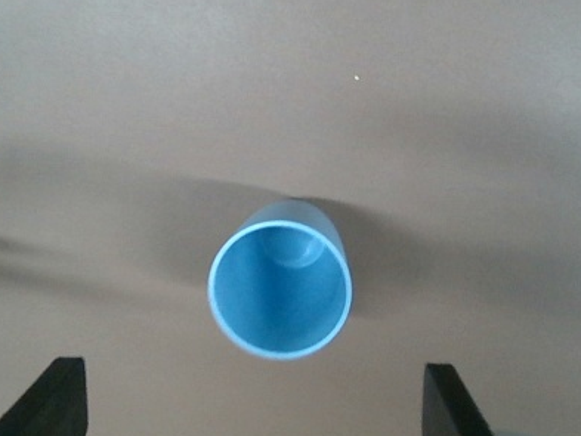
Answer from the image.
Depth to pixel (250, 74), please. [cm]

38.5 centimetres

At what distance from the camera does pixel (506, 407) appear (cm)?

43.7 centimetres

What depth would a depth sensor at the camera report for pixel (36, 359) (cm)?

45.4 centimetres

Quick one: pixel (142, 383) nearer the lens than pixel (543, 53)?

no

